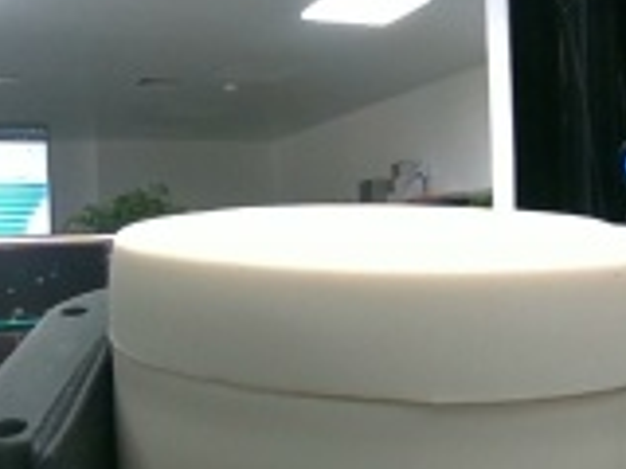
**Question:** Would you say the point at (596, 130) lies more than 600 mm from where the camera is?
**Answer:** Yes.

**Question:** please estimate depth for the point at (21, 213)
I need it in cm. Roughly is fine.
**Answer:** Around 359 cm.

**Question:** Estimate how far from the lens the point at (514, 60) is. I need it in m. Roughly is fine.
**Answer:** Around 1.36 m.

